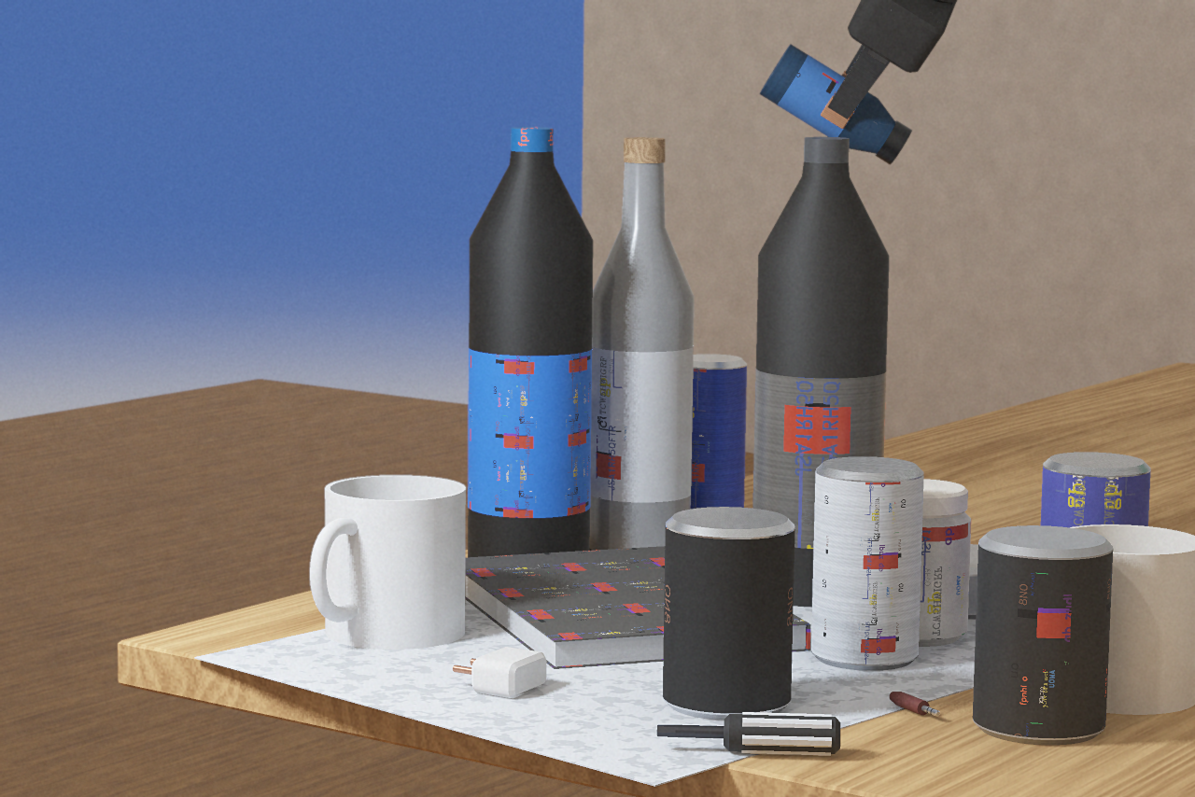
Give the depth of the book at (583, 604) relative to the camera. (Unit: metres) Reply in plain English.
The depth is 1.73 meters.

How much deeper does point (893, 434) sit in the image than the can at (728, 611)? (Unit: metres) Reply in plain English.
Just about 4.95 meters.

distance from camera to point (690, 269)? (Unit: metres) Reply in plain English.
About 7.00 meters.

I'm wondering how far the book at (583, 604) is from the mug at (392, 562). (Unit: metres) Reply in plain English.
Around 0.14 meters, point to point.

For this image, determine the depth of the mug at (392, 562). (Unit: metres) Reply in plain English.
It's roughly 1.67 meters from the lens.

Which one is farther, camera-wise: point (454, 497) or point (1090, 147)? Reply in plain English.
It's point (1090, 147).

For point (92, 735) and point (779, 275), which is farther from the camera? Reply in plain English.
Point (92, 735).

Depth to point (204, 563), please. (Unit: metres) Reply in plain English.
I'd say 5.49 meters.

